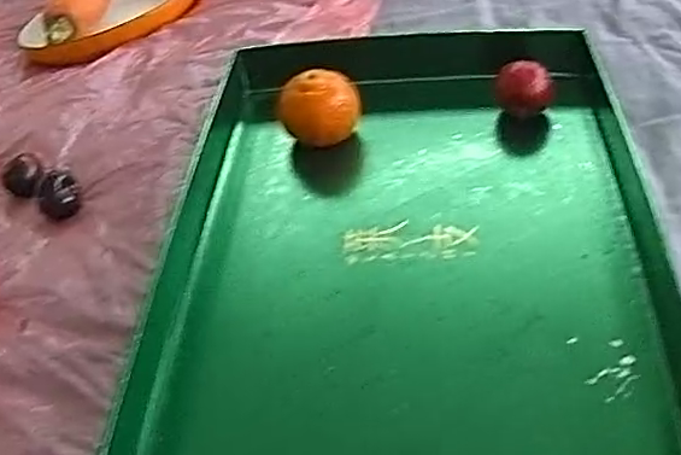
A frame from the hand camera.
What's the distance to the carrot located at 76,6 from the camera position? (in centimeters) 56.5
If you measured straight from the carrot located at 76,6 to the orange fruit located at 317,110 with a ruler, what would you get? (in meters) 0.307
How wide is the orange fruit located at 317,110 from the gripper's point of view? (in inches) 1.8
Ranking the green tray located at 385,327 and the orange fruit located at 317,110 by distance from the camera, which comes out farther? orange fruit
